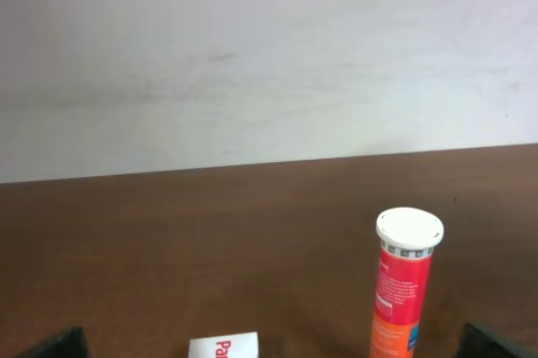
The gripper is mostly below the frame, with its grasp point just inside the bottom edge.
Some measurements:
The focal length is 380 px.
Horizontally, the white cap is offset from the gripper to the right.
Horizontally, the white box at (222, 356) is offset from the gripper to the left.
Along the gripper's pointing direction, the white box at (222, 356) lies ahead of the fingertips by 12 cm.
